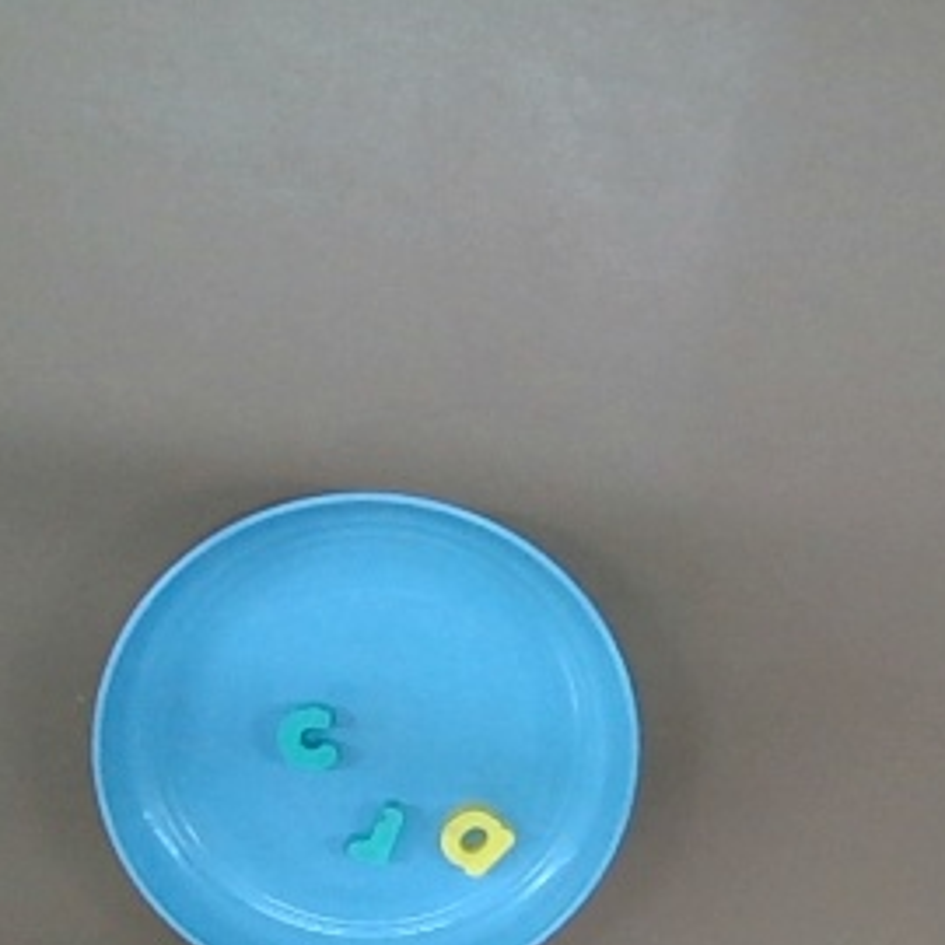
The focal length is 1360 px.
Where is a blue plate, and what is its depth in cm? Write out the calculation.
Pixel: (386, 617)
Edge pixels: (96, 747), (638, 747)
Apparent size = 638 − 96 = 542 px
True size ≈ 19.8 cm
Distance = focal length × true size ÷ apparent size = 1360 × 19.8 ÷ 542 = 49.7 cm
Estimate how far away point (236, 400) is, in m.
0.482
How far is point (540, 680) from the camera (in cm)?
51.8
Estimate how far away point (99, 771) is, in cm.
48.3
